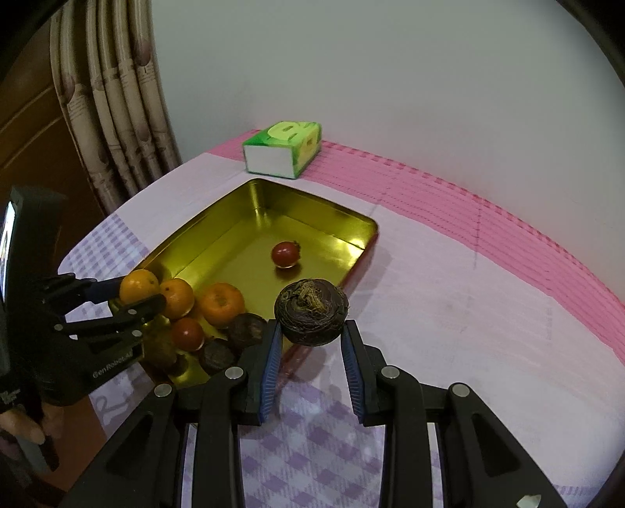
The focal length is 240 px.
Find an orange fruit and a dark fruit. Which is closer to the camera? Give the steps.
Orange fruit: at (140, 284), depth ~ 16.4 cm
Dark fruit: at (285, 254), depth ~ 24.1 cm
Depths: 16.4 < 24.1
Answer: orange fruit
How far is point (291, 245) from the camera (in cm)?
24.5
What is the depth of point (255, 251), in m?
0.274
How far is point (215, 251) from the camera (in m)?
0.275
